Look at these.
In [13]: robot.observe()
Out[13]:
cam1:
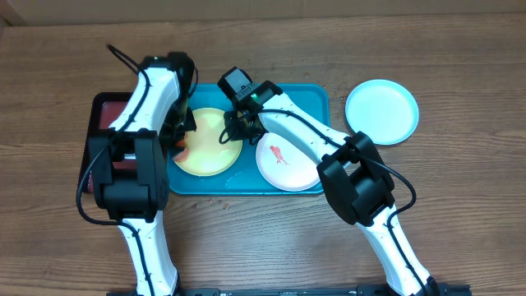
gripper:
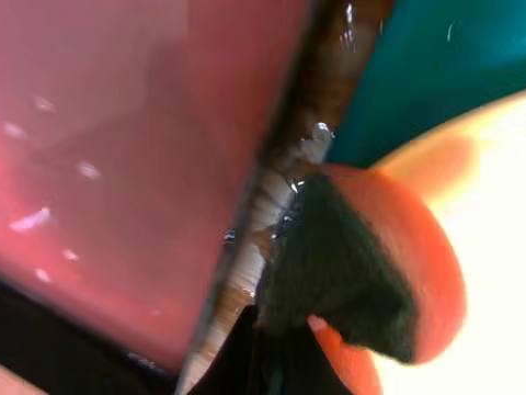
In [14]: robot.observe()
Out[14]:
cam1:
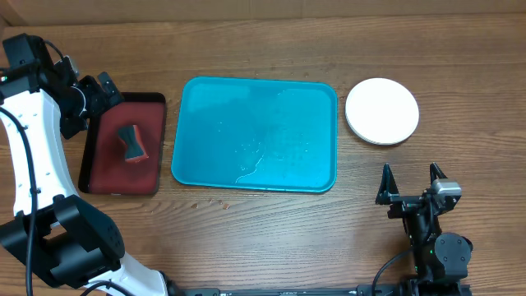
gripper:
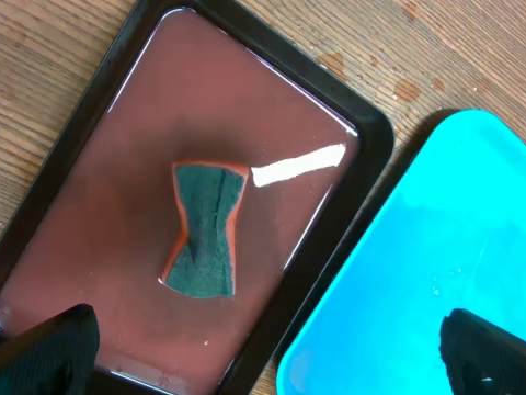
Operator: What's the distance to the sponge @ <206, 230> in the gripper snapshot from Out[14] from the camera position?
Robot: 24.2 centimetres
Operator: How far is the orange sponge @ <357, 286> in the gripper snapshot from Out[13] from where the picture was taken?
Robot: 8.7 centimetres
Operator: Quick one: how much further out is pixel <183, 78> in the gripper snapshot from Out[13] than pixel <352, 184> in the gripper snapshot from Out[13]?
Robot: 2.0 centimetres
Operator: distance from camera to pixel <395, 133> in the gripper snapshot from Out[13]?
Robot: 9.4 centimetres
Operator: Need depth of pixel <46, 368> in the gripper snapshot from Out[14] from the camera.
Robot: 7.5 centimetres
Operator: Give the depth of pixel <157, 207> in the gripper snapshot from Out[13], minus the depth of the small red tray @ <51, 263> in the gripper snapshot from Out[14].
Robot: -10.3 centimetres
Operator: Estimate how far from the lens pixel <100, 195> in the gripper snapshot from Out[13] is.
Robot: 15.4 centimetres
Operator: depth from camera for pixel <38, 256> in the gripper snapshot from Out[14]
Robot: 24.5 centimetres
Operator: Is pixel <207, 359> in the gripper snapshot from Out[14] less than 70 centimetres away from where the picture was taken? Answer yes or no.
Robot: yes
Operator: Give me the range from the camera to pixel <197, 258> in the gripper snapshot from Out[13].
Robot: 15.0 centimetres
